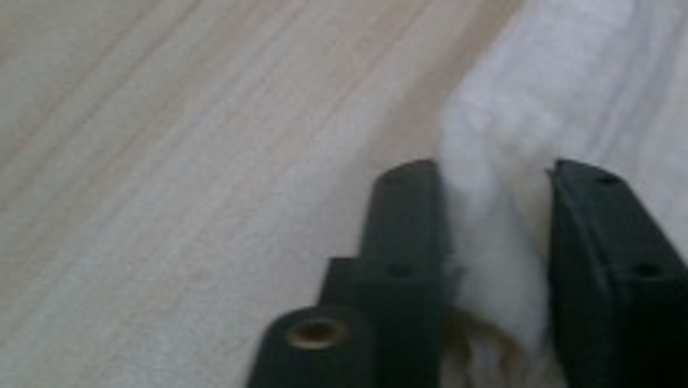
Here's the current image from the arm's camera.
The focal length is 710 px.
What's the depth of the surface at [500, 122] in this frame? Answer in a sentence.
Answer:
Looking through the camera, the surface at [500, 122] is about 4.0in away.
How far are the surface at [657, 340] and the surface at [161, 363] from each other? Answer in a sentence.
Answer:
The distance from the surface at [657, 340] to the surface at [161, 363] is 2.7in.
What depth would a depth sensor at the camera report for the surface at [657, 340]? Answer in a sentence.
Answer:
From the lens, the surface at [657, 340] is about 2.7in away.
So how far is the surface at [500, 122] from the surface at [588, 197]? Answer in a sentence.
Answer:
Taking depth into account, the surface at [500, 122] and the surface at [588, 197] are 0.8in apart.
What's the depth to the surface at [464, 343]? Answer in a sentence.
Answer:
The camera is separated from the surface at [464, 343] by 3.6in.
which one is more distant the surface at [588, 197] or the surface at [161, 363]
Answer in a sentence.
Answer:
For the surface at [588, 197] versus the surface at [161, 363], the deeper object is the surface at [161, 363].
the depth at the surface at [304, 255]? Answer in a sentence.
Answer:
From the lens, the surface at [304, 255] is about 4.5in away.
